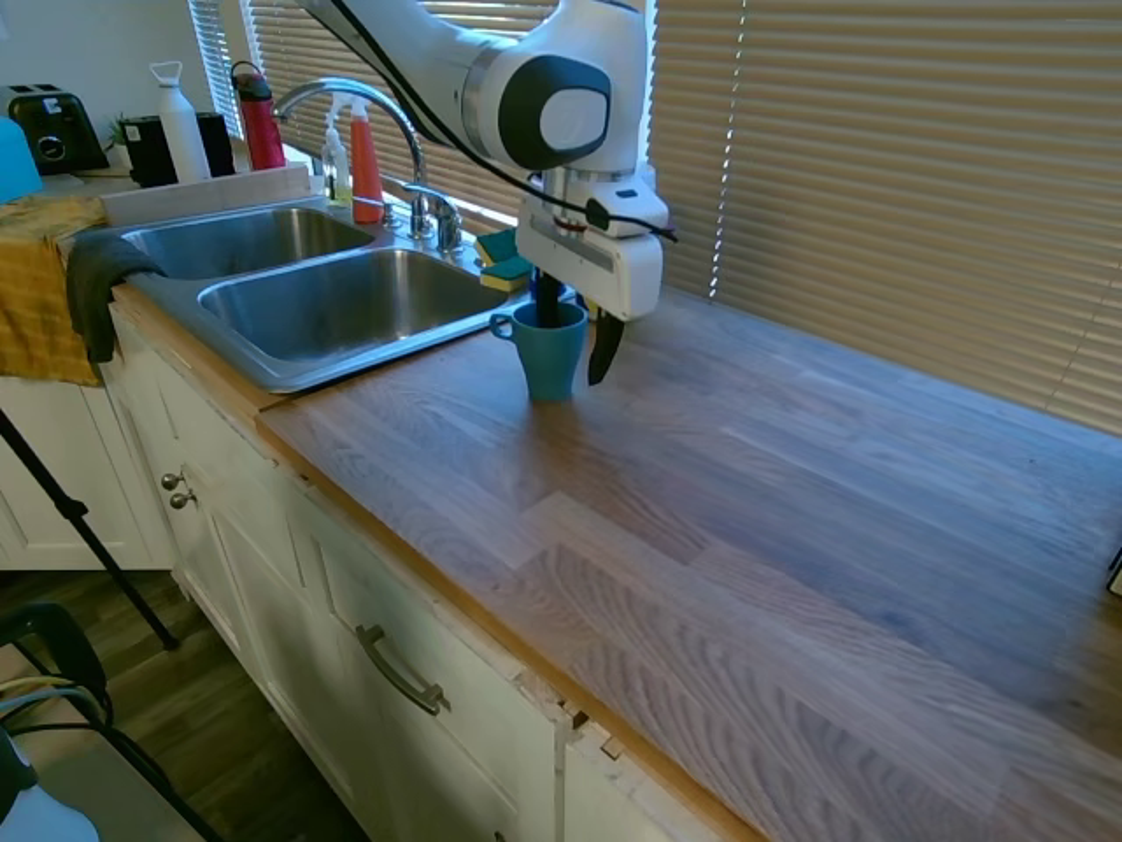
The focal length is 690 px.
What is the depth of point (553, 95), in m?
0.514
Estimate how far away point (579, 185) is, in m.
0.607
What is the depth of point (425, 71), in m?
0.562
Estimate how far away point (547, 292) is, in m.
0.744
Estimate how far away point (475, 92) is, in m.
0.523
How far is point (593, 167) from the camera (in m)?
0.603
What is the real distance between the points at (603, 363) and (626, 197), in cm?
17.4
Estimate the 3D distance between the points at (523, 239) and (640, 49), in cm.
23.1
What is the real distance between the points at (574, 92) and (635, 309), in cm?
19.0
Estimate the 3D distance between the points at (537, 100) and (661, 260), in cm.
18.1
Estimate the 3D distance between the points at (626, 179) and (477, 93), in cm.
16.1
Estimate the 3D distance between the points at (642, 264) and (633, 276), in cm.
1.4
